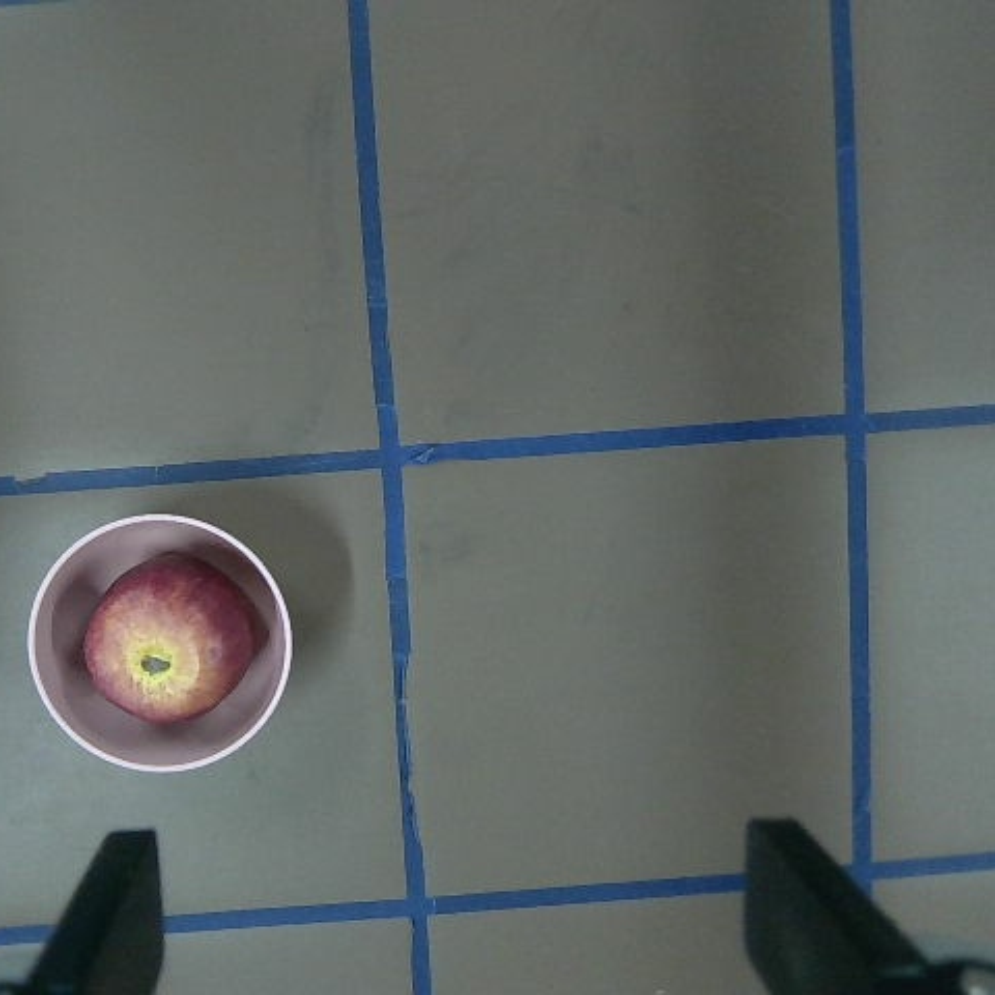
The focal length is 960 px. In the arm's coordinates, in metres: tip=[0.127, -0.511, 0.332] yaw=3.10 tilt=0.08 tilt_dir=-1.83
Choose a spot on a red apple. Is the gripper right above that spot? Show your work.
Red apple: at (175, 633)
Spot straight below the gripper: (394, 595)
Offset right in the image ≈ -0.104 m
Offset up in the image ≈ -0.009 m
Image right, in the arm's axes = (cos(yaw), sin(yaw)) = (cos(3.10), sin(3.10)) = (-0.999, 0.042)
Image up, in the arm's axes = (-sin(yaw), cos(yaw)) = (-0.042, -0.999)
Move = offset right × image right + offset up × image up = -0.104 × (-0.999, 0.042) + (-0.009) × (-0.042, -0.999) = (0.104, 0.005) m
Goal = tip + move = (0.127, -0.511) + (0.104, 0.005) = (0.231, -0.506) m
Length of the move = √(0.104² + 0.005²) = 0.104 m
Lined up (within 0.02 m)? 0.104 ≥ 0.02, so no
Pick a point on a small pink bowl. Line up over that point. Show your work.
Small pink bowl: at (133, 745)
Spot straight below the gripper: (394, 595)
Offset right in the image ≈ -0.128 m
Offset up in the image ≈ -0.065 m
Image right, in the arm's axes = (cos(yaw), sin(yaw)) = (cos(3.10), sin(3.10)) = (-0.999, 0.042)
Image up, in the arm's axes = (-sin(yaw), cos(yaw)) = (-0.042, -0.999)
Move = offset right × image right + offset up × image up = -0.128 × (-0.999, 0.042) + (-0.065) × (-0.042, -0.999) = (0.131, 0.060) m
Goal = tip + move = (0.127, -0.511) + (0.131, 0.060) = (0.258, -0.451) m
Length of the move = √(0.131² + 0.060²) = 0.144 m
Lined up before the move (within 0.02 m)? 0.144 ≥ 0.02, so no
